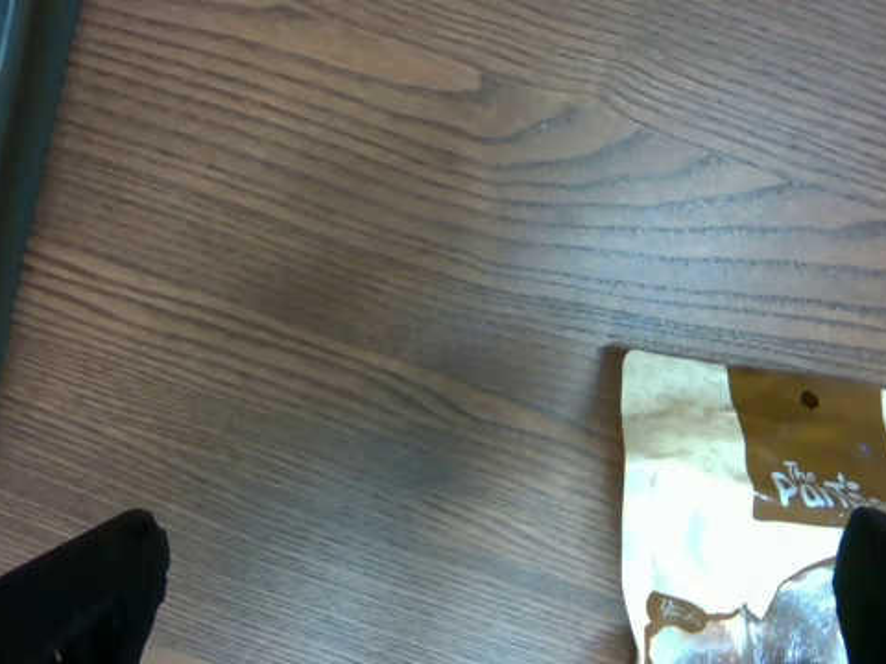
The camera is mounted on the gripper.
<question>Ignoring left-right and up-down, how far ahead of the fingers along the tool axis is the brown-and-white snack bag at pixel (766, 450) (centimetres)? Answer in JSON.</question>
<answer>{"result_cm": 12.4}</answer>
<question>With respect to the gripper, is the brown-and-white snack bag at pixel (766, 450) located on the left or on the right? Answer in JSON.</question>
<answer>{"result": "right"}</answer>
